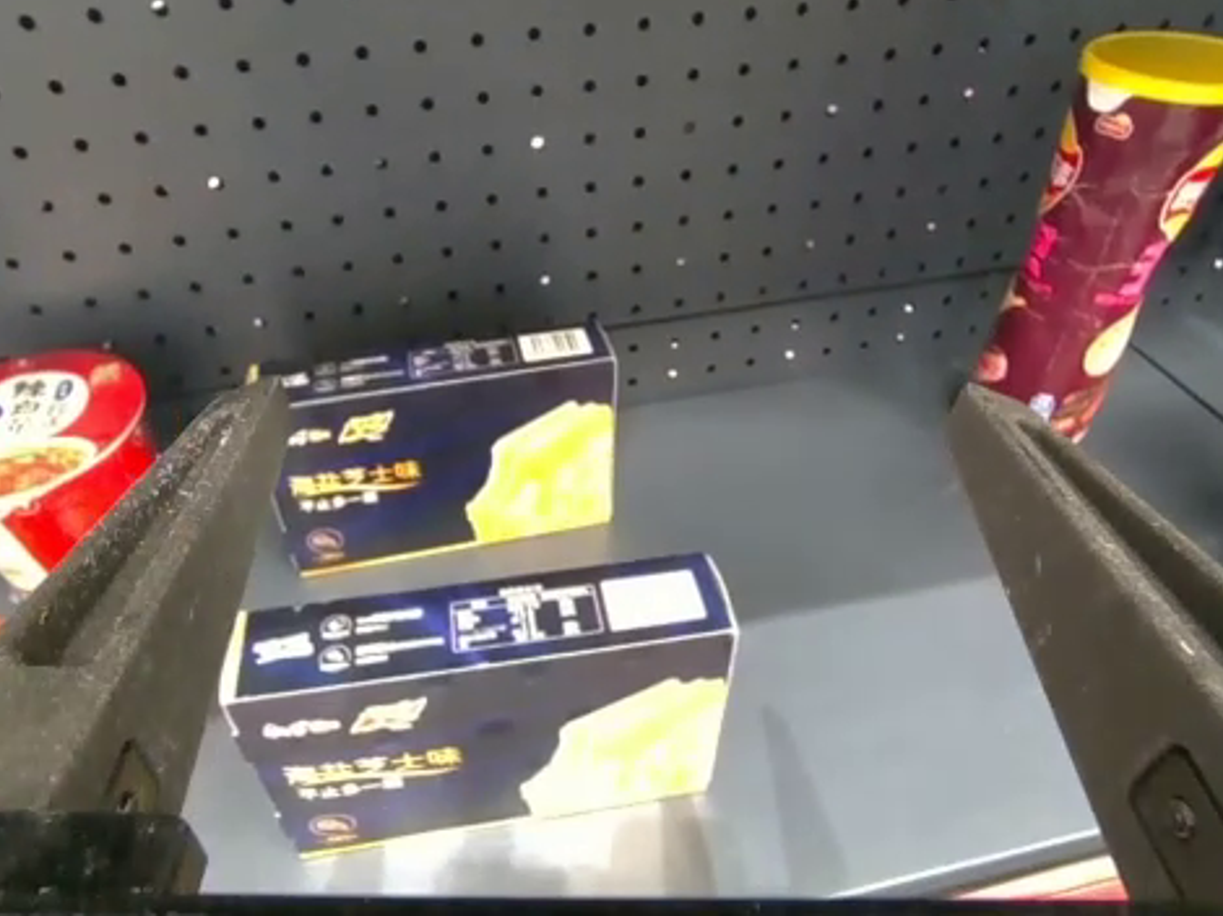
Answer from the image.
Which horizontal direction in the frame leads the cracker box at <508, 698> to the red noodle cup? left
Which way does the cracker box at <508, 698> have to go in the picture to reach the red noodle cup? Up or down? up
On the screen, which way vertically is the yellow lid from the cracker box at <508, 698>? Up or down? up
So in this shot, is the cracker box at <508, 698> right or left of the yellow lid? left
